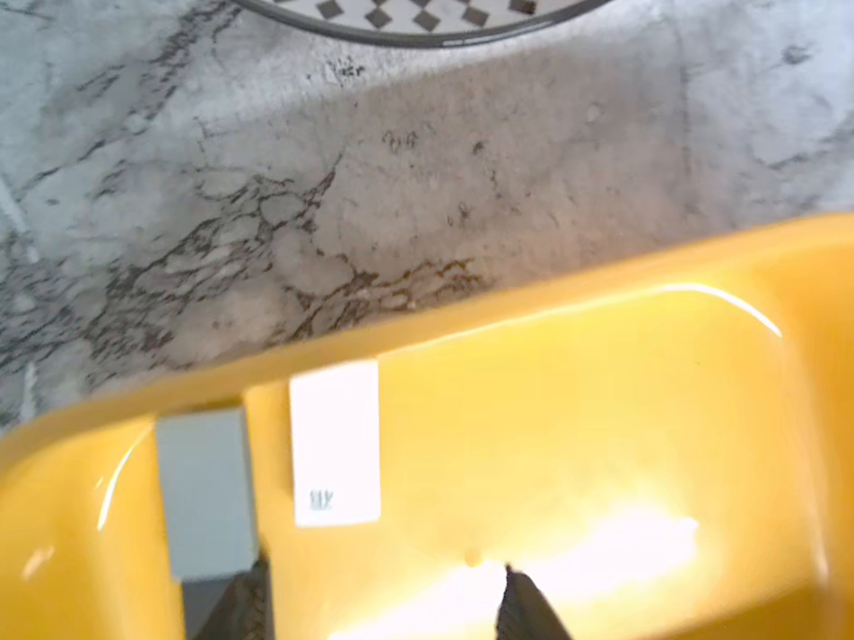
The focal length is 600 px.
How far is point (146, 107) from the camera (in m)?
0.173
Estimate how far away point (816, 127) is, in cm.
17.5
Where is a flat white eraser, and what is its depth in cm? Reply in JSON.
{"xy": [333, 439], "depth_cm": 16.6}
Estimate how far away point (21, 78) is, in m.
0.172
